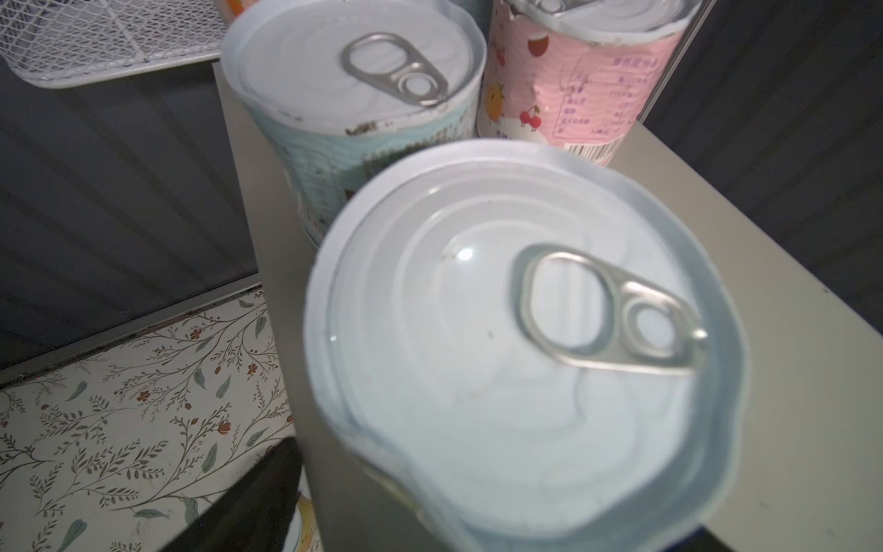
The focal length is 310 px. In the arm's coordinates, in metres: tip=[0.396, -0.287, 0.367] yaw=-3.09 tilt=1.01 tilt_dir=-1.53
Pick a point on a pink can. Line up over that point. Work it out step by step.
Pink can: pixel (577, 56)
Where the gripper would land: (435, 472)
Error right in the image ≈ 0.048 m
Error up in the image ≈ 0.112 m
Image right, in the arm's axes = (cos(yaw), sin(yaw)) = (cos(-3.09), sin(-3.09)) = (-0.999, -0.052)
Image up, in the arm's axes = (-sin(yaw), cos(yaw)) = (0.052, -0.999)
Move = error right × image right + error up × image up = 0.048 × (-0.999, -0.052) + 0.112 × (0.052, -0.999) = (-0.042, -0.114) m
New position = tip + move = (0.396, -0.287) + (-0.042, -0.114) = (0.354, -0.401) m
Distance to move = √((-0.042)² + (-0.114)²) = 0.121 m
Lined up before moving (within 0.02 m)? 0.121 ≥ 0.02, so no
